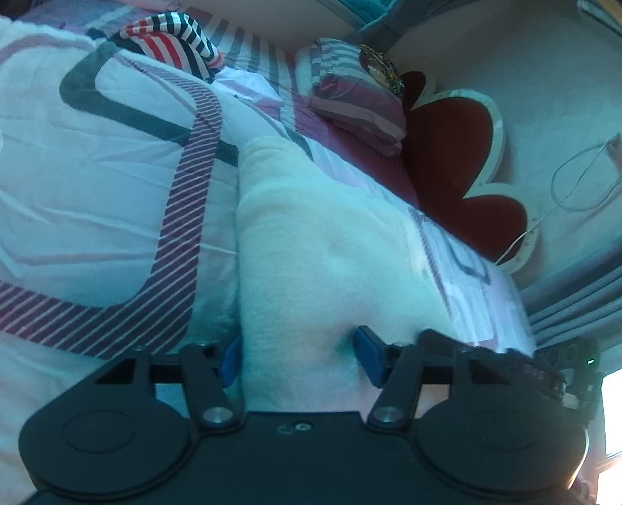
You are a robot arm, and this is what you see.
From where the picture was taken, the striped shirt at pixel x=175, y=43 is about 45 centimeters away.
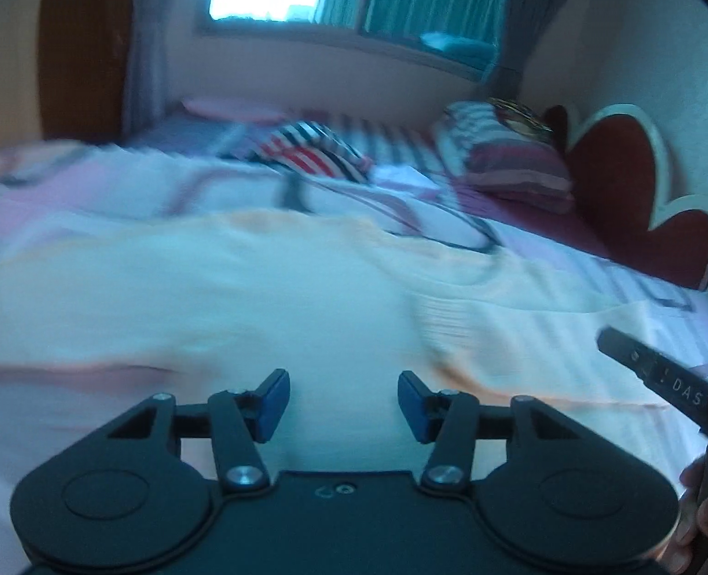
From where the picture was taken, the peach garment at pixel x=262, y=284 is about 24 centimeters away.
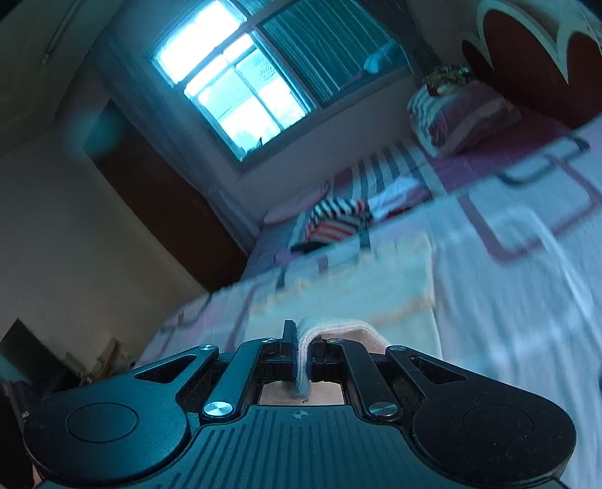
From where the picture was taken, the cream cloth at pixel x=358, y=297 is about 48 centimeters away.
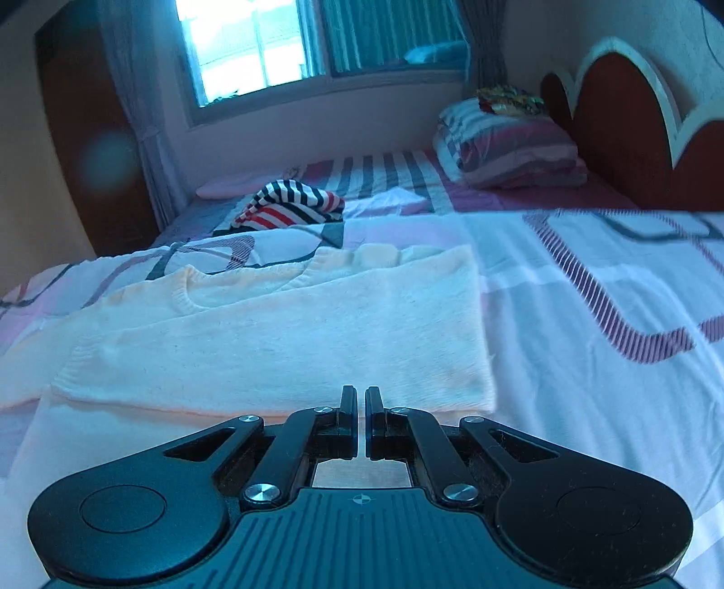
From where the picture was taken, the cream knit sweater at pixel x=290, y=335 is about 24 centimeters away.
